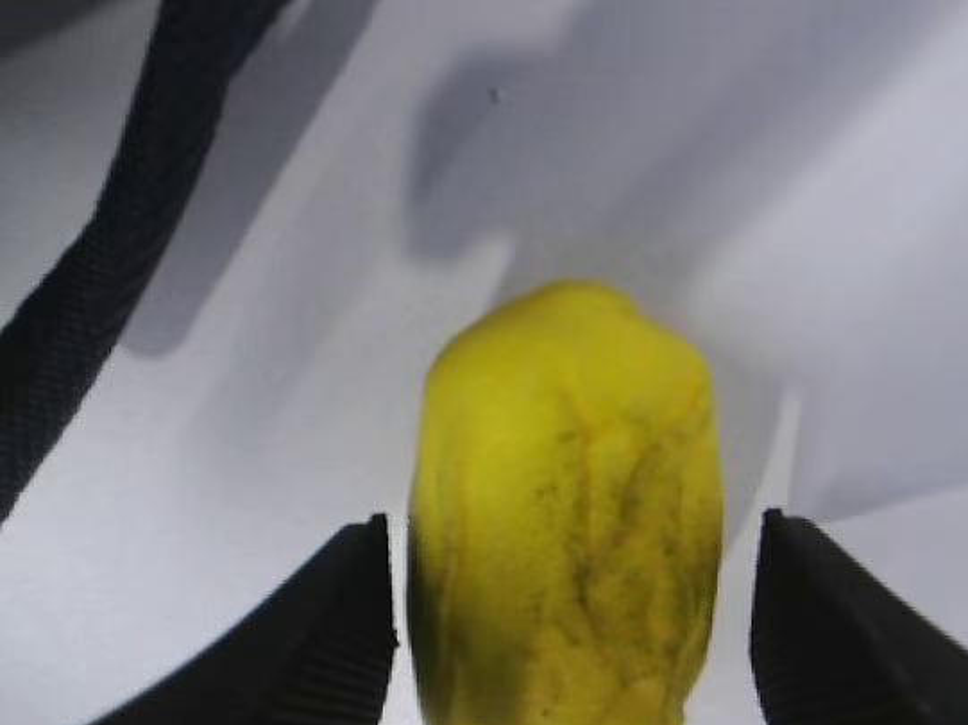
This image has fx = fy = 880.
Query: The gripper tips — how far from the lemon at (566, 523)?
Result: 14 mm.
